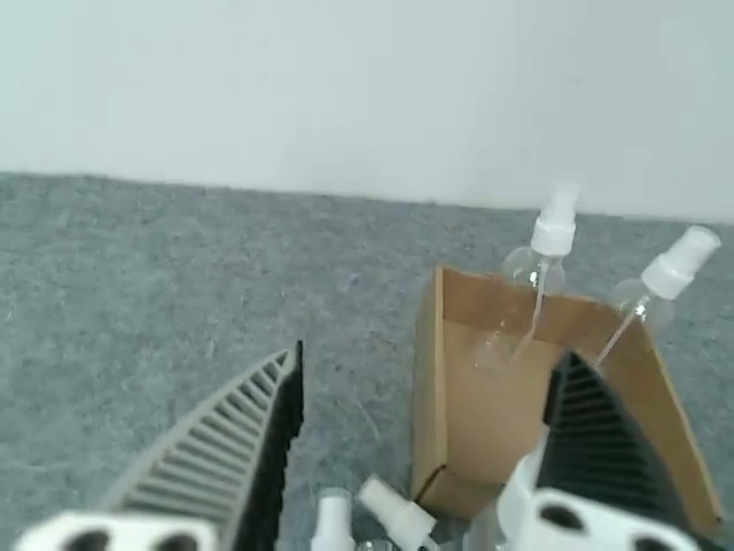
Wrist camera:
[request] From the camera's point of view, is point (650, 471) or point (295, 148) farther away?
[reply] point (295, 148)
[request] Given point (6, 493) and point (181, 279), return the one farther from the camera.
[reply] point (181, 279)
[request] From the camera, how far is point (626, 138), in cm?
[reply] 50.7
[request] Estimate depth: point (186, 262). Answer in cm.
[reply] 39.4
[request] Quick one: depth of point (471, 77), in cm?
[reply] 43.9
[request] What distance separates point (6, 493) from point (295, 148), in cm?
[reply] 32.2
